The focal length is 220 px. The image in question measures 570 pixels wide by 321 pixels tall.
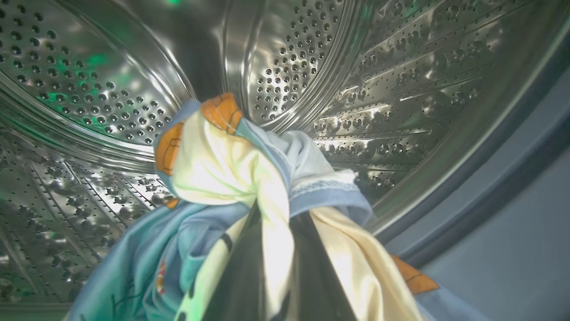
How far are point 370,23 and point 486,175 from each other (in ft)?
0.830

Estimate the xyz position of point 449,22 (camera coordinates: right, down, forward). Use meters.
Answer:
(0.170, -0.135, 0.216)

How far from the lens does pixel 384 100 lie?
0.286m

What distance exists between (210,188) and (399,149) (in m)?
0.243

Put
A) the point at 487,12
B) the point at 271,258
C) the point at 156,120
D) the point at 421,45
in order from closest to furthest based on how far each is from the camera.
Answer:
the point at 271,258, the point at 487,12, the point at 421,45, the point at 156,120

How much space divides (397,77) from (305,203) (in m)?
0.256

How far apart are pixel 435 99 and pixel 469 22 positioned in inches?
2.99

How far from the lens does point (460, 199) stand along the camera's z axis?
118mm

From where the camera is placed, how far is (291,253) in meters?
0.071

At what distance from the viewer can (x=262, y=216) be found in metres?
0.077

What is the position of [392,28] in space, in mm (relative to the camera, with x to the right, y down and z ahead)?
(135, -157, 268)

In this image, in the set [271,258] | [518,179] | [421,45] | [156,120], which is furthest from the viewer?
[156,120]

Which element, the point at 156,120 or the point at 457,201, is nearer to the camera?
the point at 457,201

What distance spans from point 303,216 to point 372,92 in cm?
26.7

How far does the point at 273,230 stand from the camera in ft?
0.238

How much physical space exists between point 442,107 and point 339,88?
14.9cm

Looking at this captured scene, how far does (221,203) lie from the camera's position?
0.093m

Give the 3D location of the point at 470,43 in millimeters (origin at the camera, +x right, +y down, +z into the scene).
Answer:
(181, -108, 204)

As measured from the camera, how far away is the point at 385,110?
0.285m

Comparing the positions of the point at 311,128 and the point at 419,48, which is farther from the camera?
the point at 311,128

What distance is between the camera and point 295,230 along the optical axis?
78mm

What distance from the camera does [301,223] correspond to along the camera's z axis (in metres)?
0.082

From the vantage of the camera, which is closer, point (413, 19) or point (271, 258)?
point (271, 258)
